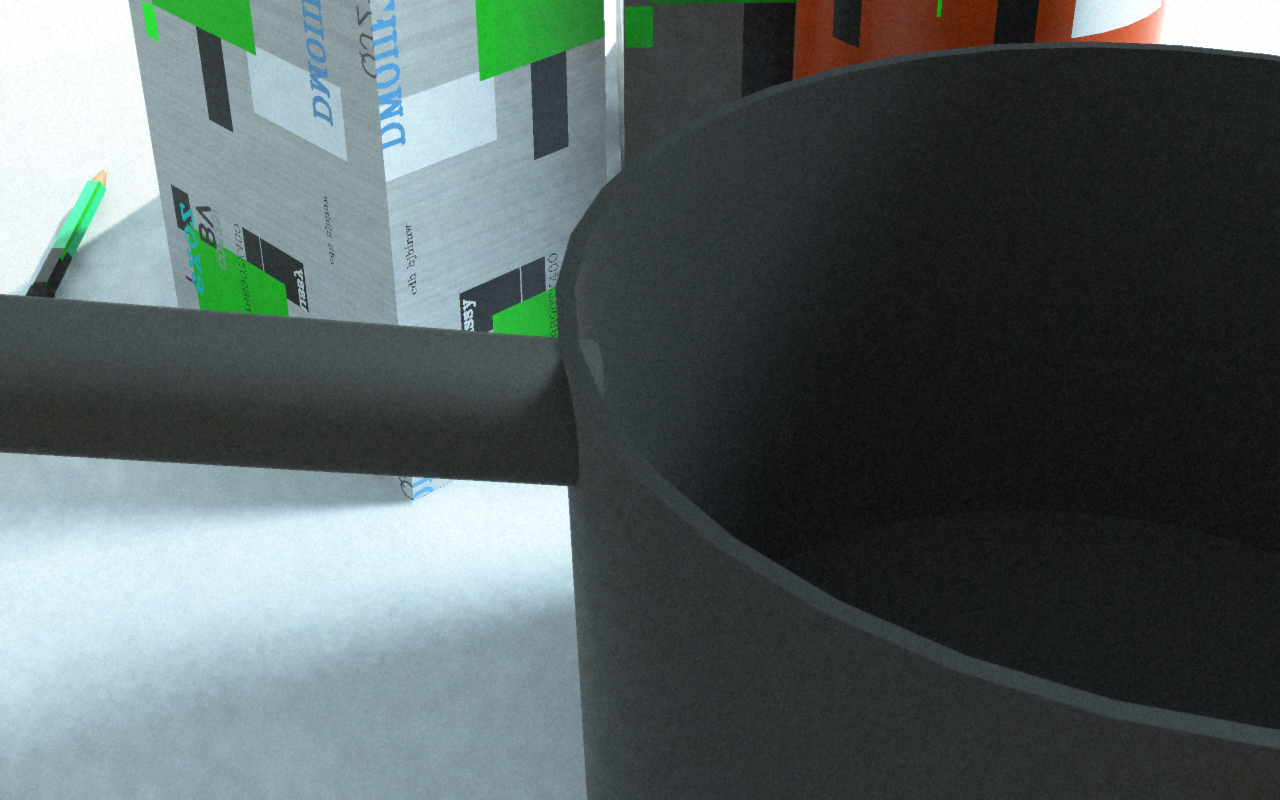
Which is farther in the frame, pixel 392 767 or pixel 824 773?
pixel 392 767

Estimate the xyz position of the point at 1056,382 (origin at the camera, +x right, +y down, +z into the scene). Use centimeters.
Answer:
(9.1, -0.4, 39.7)

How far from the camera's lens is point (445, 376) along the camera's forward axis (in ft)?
0.83

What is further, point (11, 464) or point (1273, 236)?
point (11, 464)

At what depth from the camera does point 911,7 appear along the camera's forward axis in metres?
0.40

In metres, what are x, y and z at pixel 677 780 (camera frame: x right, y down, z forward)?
(0.005, 0.054, 0.256)

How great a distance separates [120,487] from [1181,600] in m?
0.24

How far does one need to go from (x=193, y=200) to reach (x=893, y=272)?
18.0 centimetres

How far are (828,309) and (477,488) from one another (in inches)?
4.09

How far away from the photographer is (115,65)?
64.4 cm

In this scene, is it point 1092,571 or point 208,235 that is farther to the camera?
point 208,235

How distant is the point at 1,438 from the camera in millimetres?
244

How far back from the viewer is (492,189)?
0.40 meters

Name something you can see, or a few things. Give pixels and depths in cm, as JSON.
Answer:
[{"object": "pencil", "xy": [69, 238], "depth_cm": 52.1}]

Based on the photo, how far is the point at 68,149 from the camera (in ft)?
1.92

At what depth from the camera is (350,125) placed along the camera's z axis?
1.247 ft

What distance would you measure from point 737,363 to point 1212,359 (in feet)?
0.35

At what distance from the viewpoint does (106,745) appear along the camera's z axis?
0.36 m
